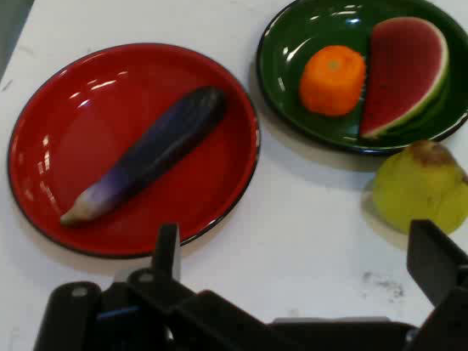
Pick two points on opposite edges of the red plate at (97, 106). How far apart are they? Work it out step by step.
Physical size: about 24.3 cm
Edges: (11, 186), (255, 113)
Size in the image = sqrt((255 - 11)^2 + (186 - 113)^2) = 255 px
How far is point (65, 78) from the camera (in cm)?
55.4
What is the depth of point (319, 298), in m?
0.438
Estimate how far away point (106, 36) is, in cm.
62.5
